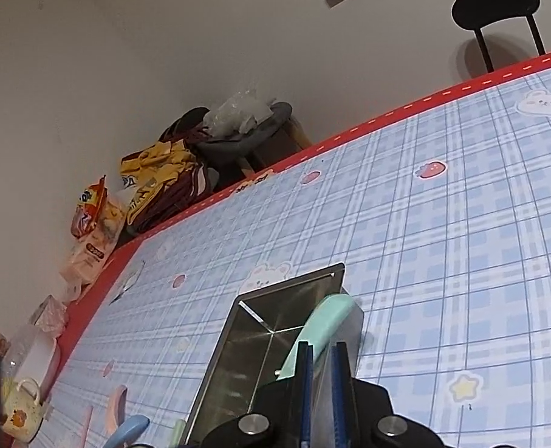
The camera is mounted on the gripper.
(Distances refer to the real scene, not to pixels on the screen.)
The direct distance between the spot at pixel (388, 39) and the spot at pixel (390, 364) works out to 110.3 centimetres.
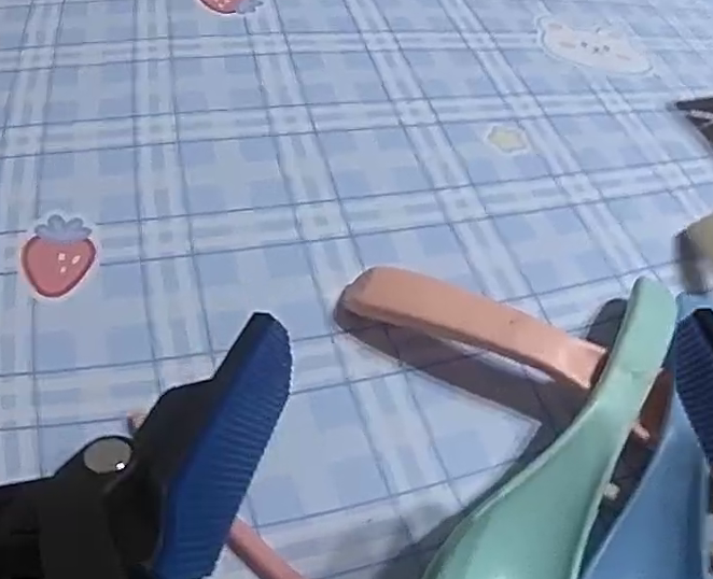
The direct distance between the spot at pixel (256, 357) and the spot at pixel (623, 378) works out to 10.8 centimetres.
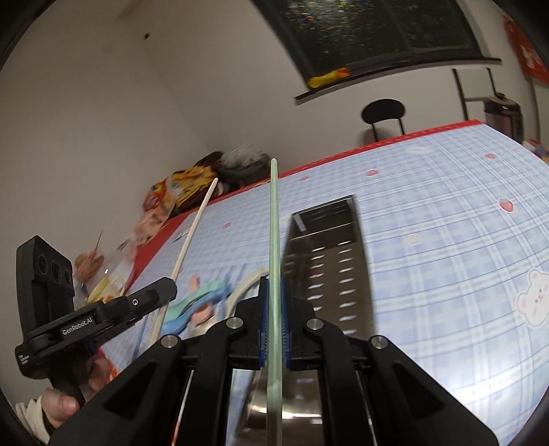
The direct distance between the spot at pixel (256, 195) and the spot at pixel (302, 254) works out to 33.5 centimetres.
